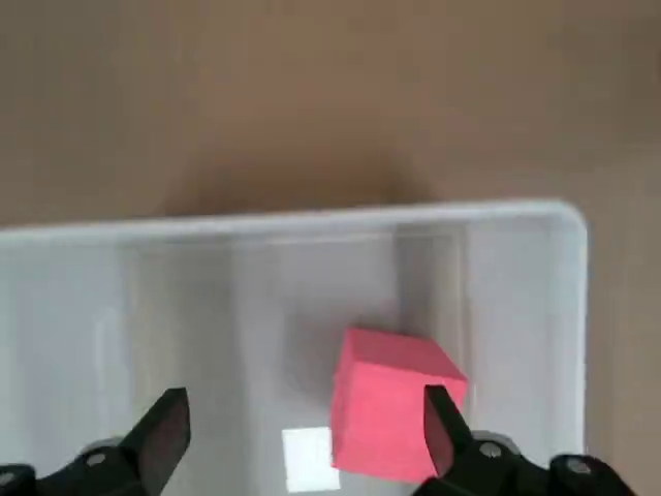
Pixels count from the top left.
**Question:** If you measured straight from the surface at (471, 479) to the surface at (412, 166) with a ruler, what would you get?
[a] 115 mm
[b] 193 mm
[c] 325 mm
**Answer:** b

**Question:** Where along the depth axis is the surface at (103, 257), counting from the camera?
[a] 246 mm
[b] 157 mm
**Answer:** a

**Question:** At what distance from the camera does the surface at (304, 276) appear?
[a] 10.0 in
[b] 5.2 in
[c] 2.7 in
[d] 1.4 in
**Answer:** a

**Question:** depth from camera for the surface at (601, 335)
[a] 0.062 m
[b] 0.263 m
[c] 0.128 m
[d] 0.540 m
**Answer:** b

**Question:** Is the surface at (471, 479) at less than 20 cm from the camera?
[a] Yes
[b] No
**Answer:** a

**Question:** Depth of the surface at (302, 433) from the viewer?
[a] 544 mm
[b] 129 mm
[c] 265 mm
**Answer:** c

